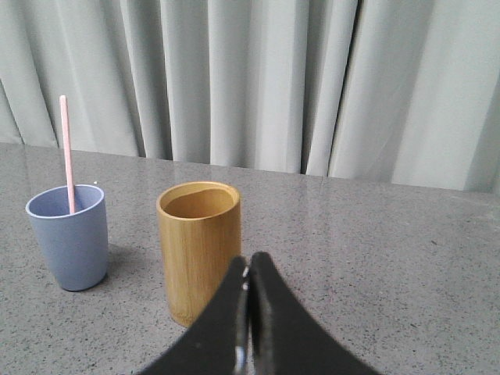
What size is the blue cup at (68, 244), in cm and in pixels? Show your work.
Physical span ~ 12.1 cm
Opposite edges: (63, 186), (73, 291)
Span in pixels = sqrt((73 - 63)**2 + (291 - 186)**2) = 105 px
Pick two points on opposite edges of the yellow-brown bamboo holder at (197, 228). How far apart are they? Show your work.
Physical span ~ 7.4 cm
Opposite edges: (163, 257), (239, 248)
Span in pixels = sqrt((239 - 163)**2 + (257 - 248)**2) = 77 px
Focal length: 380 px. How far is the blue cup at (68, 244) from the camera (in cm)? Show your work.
Depth = focal length * physical span / span in pixels = 380 * 12.1 / 105 = 43.8 cm
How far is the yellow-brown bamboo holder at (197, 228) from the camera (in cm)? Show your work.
Depth = focal length * physical span / span in pixels = 380 * 7.4 / 77 = 36.5 cm
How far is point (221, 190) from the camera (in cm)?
40.2
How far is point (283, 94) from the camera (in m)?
0.696
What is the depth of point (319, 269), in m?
0.477
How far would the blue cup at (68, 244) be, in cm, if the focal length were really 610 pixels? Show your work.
Depth = focal length * physical span / span in pixels = 610 * 12.1 / 105 = 70.3 cm
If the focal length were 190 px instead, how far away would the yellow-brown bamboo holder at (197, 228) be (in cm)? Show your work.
Depth = focal length * physical span / span in pixels = 190 * 7.4 / 77 = 18.3 cm
